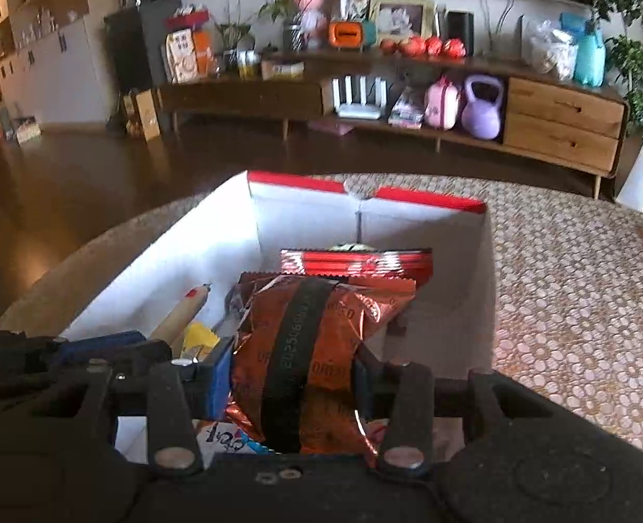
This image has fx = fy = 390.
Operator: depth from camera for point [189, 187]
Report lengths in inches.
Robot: 64.3 inches
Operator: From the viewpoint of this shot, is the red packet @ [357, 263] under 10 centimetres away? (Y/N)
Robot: N
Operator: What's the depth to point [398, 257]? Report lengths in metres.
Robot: 0.235 metres
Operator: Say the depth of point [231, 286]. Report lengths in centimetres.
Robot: 33.1 centimetres
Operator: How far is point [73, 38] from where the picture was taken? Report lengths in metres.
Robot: 2.123 metres
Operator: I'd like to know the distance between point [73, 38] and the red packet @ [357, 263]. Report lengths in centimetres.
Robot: 313.6 centimetres
